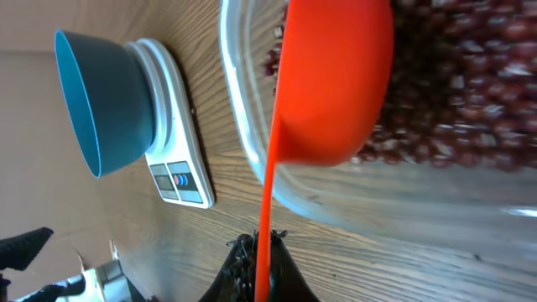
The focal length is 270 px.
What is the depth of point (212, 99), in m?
0.284
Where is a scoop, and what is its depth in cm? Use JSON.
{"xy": [334, 70], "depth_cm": 8.8}
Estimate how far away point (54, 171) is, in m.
0.912
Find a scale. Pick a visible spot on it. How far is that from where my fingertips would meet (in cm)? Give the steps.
Where the fingertips would meet: pixel (265, 249), depth: about 9.5 cm
Scale: pixel (174, 158), depth: about 33.8 cm
Ahead = object depth - fingertip depth = 33.8 - 9.5 = 24.3 cm
Right of the fingertips: about -11.4 cm
Down from the fingertips: about -2.4 cm
Straight-line distance = sqrt(ahead^2 + right^2 + down^2) = sqrt(24.3^2 + (-11.4)^2 + (-2.4)^2) = 26.9 cm
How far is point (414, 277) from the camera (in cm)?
16.1
